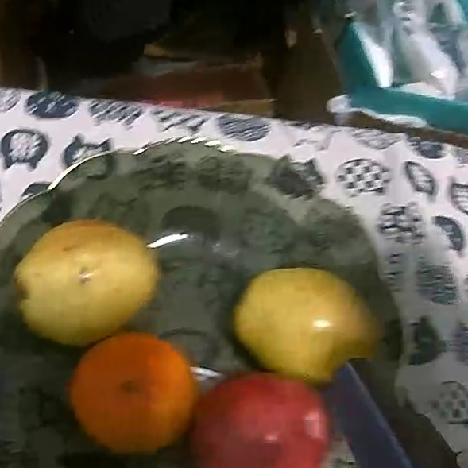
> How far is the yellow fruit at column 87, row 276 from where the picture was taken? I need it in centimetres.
25.1cm
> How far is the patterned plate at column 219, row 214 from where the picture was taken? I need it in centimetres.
34.3cm
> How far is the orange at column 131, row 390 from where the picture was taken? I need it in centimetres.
22.9cm
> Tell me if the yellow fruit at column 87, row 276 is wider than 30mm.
yes
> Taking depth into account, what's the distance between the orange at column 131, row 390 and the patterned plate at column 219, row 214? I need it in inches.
6.1in
